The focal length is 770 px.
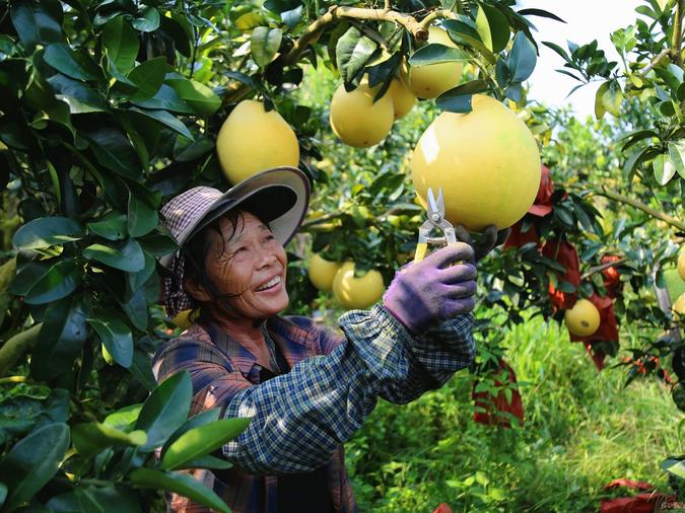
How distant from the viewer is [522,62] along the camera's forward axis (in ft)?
4.23

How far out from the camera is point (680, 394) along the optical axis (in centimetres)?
235

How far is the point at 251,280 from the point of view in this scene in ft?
5.61

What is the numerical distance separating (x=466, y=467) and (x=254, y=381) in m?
2.03

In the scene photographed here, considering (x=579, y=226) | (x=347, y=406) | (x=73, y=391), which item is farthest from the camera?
(x=579, y=226)

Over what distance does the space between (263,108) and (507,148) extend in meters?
0.92

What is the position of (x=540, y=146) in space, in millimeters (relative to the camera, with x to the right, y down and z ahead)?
(519, -289, 2015)

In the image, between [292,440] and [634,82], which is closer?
[292,440]

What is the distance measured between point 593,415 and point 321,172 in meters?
2.68

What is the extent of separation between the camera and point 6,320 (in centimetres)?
230

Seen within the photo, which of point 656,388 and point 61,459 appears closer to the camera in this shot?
point 61,459

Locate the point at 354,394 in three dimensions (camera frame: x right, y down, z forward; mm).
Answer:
(20, 226, 1254)

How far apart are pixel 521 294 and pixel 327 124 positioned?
134cm

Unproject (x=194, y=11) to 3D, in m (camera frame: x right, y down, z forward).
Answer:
(-0.37, -0.61, 1.91)

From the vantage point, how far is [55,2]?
1394 mm

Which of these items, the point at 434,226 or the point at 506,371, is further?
the point at 506,371

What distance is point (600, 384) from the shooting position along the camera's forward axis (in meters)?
4.87

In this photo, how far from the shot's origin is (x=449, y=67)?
5.61ft

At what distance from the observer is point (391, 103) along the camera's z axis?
6.67 feet

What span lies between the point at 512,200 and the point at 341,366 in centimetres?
41

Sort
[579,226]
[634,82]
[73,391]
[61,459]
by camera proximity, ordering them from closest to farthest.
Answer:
[61,459], [73,391], [634,82], [579,226]

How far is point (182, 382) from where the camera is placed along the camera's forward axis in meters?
1.03

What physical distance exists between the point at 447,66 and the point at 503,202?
0.50 m
